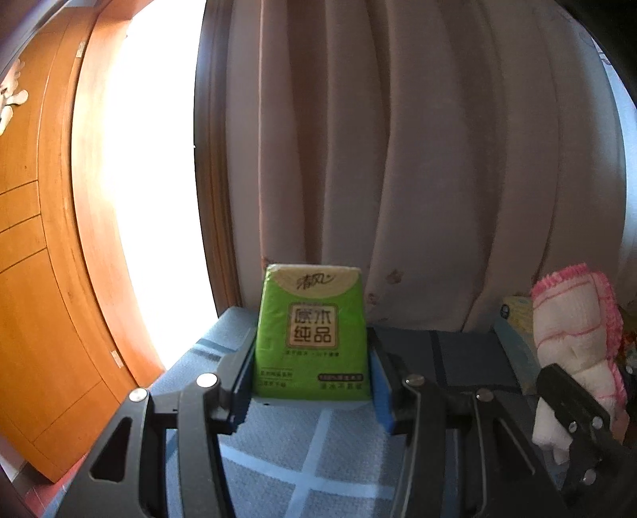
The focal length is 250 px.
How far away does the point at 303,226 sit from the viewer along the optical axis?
251mm

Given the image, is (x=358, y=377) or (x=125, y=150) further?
(x=125, y=150)

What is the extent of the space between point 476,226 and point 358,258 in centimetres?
13.6

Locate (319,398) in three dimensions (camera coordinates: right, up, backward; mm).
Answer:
(3, -49, -87)

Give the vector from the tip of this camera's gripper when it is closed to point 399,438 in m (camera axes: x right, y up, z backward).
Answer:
(0.068, -0.094, -0.018)

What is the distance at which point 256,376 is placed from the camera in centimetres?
9.1

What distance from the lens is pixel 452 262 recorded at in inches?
9.19

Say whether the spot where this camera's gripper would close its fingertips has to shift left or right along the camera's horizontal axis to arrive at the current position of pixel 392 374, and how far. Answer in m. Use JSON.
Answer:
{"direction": "right", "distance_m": 0.030}

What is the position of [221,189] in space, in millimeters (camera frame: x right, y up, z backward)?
(-128, 118, -313)

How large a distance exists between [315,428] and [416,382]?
12.7 cm

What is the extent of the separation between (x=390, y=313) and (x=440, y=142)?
7.71 inches

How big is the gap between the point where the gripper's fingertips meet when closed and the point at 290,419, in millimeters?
96

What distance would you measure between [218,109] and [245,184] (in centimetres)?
12.5

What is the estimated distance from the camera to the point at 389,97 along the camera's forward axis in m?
0.166

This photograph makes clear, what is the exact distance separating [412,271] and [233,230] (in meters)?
0.247

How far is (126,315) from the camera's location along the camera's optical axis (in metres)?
0.852

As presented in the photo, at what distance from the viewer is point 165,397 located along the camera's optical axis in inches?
2.66

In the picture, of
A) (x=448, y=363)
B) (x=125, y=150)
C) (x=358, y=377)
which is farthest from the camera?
(x=125, y=150)

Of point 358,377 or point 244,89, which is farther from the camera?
point 244,89

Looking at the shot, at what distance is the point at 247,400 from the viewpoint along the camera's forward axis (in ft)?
0.266

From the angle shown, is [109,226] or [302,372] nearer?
[302,372]

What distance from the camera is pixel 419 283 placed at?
25.2cm

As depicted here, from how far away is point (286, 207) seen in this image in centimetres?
24.0

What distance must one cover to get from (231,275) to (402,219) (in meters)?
0.263

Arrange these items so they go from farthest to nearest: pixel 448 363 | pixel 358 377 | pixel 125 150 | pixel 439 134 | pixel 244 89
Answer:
pixel 125 150, pixel 244 89, pixel 448 363, pixel 439 134, pixel 358 377

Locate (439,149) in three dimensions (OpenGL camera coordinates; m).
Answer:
(0.115, 0.112, -0.177)

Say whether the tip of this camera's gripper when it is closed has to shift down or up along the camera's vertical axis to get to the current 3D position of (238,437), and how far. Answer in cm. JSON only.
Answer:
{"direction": "down", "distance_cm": 9.4}
